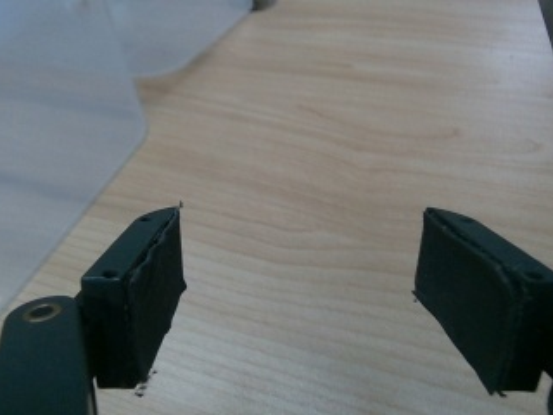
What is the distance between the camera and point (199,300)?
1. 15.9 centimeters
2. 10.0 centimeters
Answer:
1.
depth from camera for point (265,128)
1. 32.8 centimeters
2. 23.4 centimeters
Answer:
2.
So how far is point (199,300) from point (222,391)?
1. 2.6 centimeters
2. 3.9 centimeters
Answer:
2.
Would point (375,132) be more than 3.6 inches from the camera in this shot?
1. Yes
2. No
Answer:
1.
